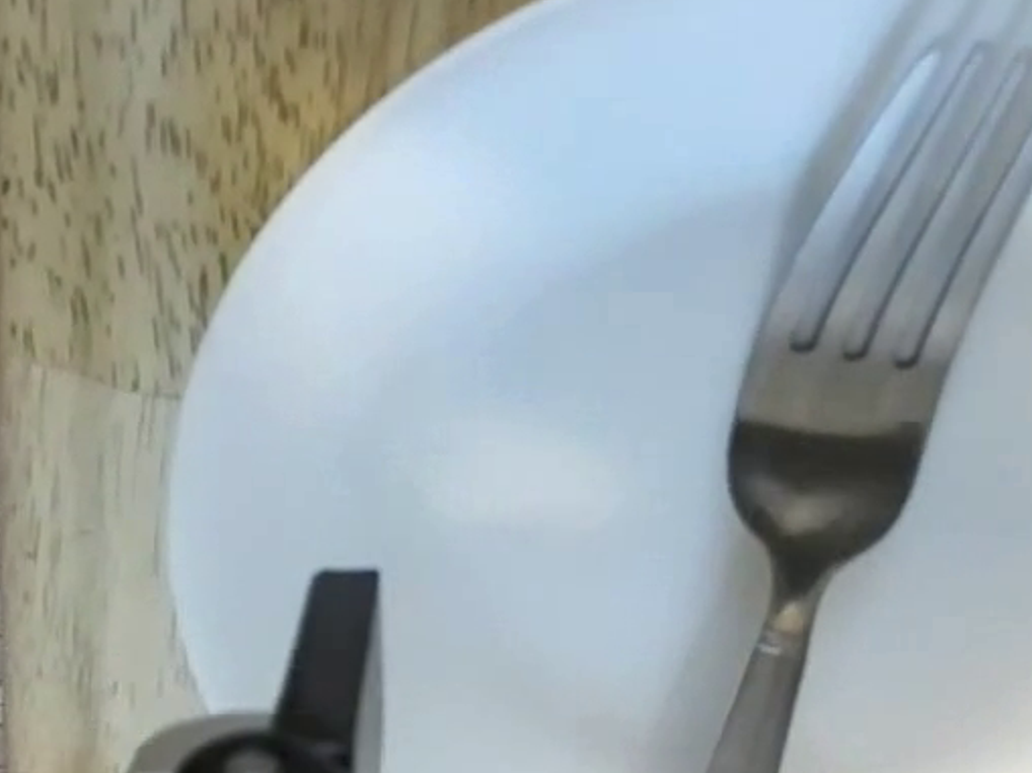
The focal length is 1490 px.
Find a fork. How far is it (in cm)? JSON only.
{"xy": [870, 309], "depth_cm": 19.6}
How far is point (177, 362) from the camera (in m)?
0.21
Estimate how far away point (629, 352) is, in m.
0.20
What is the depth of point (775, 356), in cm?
20.0
